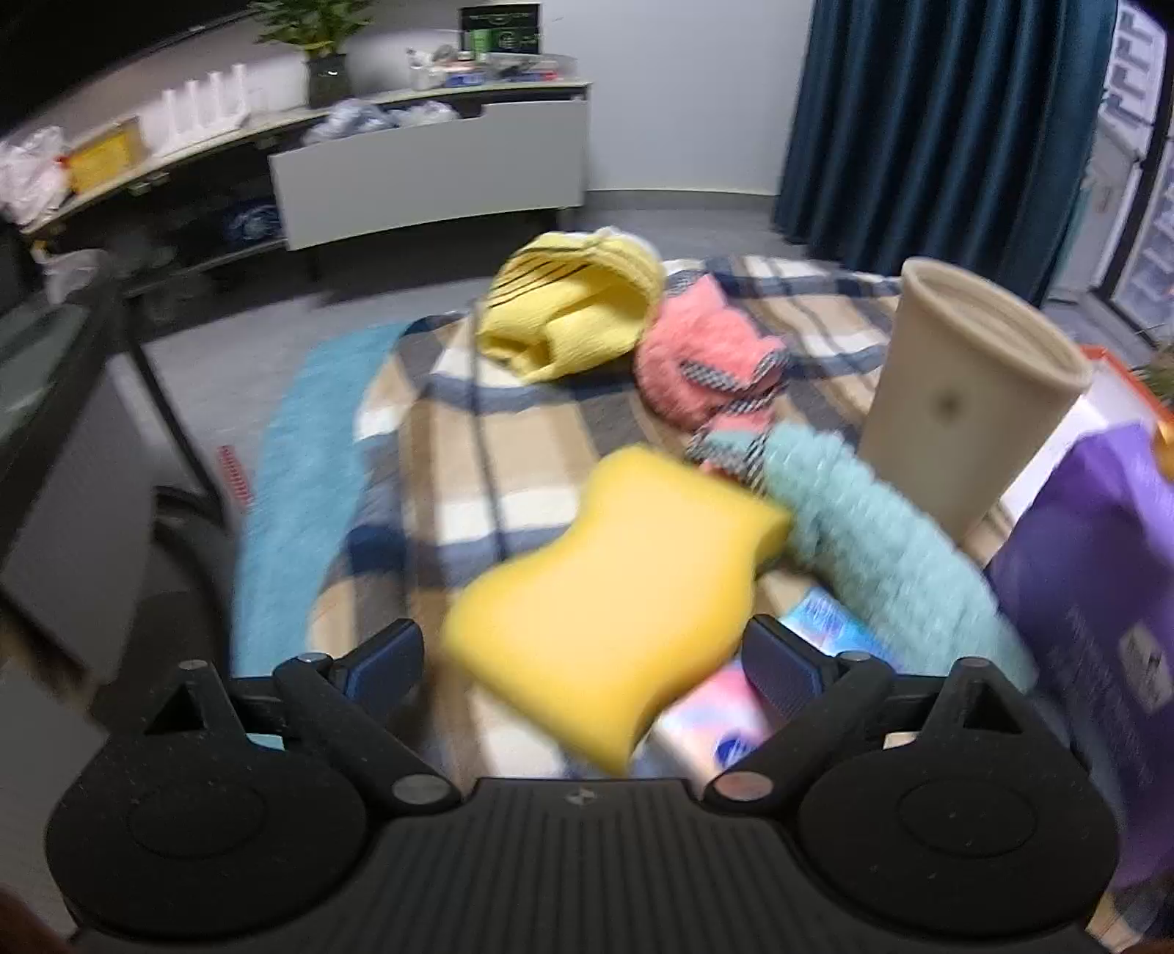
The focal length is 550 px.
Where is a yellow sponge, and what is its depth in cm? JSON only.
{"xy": [617, 595], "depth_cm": 13.1}
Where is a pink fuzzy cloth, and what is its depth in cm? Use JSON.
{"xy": [690, 368], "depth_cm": 18.5}
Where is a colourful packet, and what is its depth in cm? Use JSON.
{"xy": [734, 720], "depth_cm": 11.7}
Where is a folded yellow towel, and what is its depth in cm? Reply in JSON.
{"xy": [573, 309], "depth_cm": 20.7}
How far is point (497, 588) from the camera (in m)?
0.132
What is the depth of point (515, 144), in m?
0.742
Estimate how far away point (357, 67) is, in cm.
77.0
